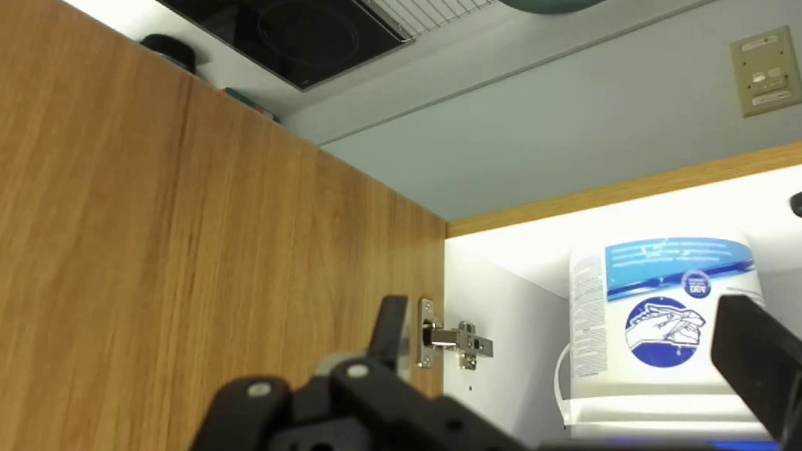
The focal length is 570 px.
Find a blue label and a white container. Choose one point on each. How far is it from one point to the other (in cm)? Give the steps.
Blue label: at (665, 325), depth ~ 45.4 cm
White container: at (652, 281), depth ~ 46.8 cm
Gap in the image plane ~ 3.5 cm
Depth gap = 46.8 - 45.4 = 1.4 cm
Straight-line distance = sqrt(gap in the image plane**2 + depth gap**2) = sqrt(3.5**2 + 1.4**2) = 3.8 cm
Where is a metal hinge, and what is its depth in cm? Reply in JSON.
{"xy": [460, 338], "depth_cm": 48.9}
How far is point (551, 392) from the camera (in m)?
0.657
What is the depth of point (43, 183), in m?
0.249
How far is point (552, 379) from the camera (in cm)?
66.2
